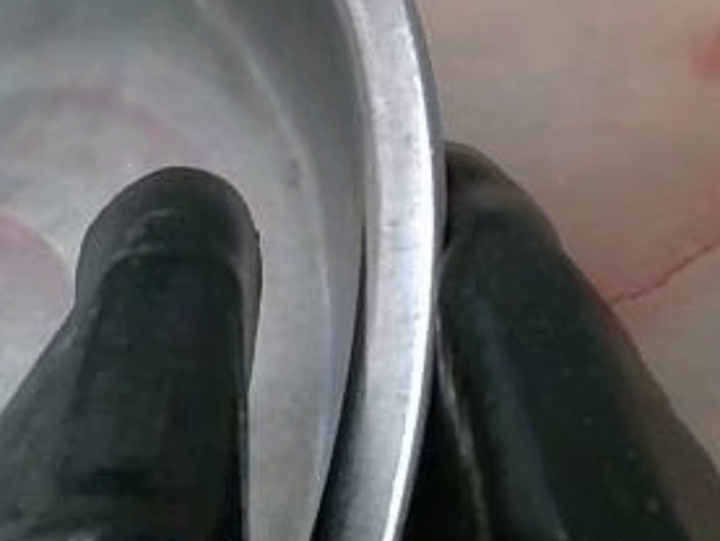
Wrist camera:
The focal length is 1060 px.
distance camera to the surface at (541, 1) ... 16.4 cm.
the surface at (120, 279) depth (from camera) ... 7.2 cm.
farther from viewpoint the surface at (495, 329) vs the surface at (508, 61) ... The surface at (508, 61).
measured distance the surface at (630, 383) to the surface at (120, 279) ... 3.4 cm.
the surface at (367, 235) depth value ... 7.6 cm.
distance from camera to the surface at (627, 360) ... 6.9 cm.
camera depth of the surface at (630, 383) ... 6.6 cm.
